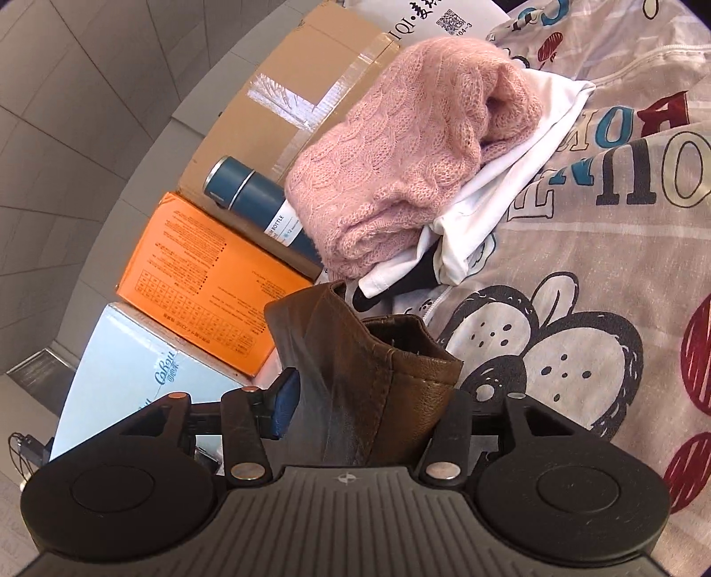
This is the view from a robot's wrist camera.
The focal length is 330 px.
distance camera to the spot at [89, 390]	0.389 m
the spot at [182, 523] depth from viewpoint	0.040 m
the spot at [439, 373] camera depth	0.071 m
lens-to-spot at [446, 237] distance	0.190 m
estimated 3D distance, the spot at [446, 237] to the spot at [89, 390]	0.532 m
the spot at [617, 184] depth (from camera)	0.104 m
